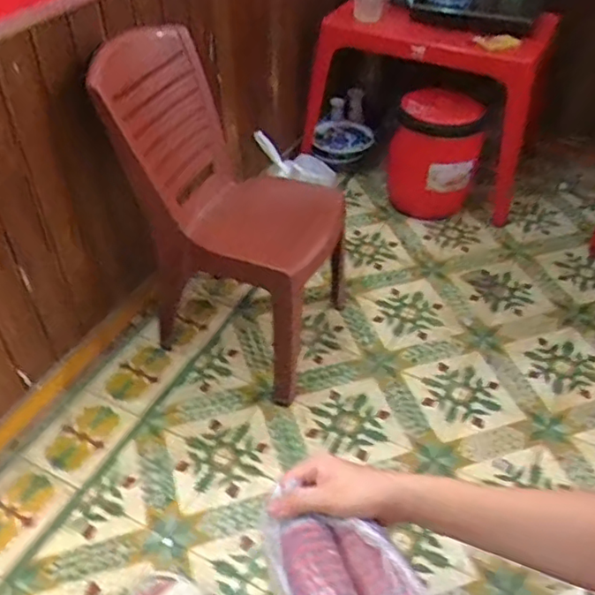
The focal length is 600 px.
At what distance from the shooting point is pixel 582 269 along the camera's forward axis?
5.541 ft

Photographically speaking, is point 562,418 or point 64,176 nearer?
point 64,176

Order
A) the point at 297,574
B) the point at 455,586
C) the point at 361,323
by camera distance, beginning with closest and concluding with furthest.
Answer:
the point at 297,574 → the point at 455,586 → the point at 361,323

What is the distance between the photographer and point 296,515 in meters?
0.560

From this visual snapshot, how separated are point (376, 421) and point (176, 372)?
0.479 meters

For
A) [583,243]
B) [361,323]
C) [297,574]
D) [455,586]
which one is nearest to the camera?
[297,574]

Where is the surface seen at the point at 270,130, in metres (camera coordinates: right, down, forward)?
(-0.085, -0.528, 1.906)

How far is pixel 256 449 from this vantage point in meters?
1.287

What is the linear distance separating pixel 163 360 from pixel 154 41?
0.716 meters

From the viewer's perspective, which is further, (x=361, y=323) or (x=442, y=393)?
(x=361, y=323)

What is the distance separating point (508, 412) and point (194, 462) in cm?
69.6

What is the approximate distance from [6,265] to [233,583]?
28.10 inches

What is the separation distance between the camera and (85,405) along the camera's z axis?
4.514 ft

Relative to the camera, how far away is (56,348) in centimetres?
129.8

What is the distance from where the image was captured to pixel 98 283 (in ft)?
4.291

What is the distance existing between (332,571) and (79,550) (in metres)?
0.795

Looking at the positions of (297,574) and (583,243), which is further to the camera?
(583,243)

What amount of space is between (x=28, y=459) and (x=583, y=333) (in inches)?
52.31

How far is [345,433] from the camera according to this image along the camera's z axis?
4.271 feet

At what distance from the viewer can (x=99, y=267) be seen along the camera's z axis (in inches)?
50.89

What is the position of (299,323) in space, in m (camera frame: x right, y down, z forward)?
(0.006, 0.065, 1.510)

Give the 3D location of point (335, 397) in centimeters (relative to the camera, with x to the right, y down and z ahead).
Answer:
(8.8, 22.9, 138.3)

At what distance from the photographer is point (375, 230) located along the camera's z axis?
1822 millimetres
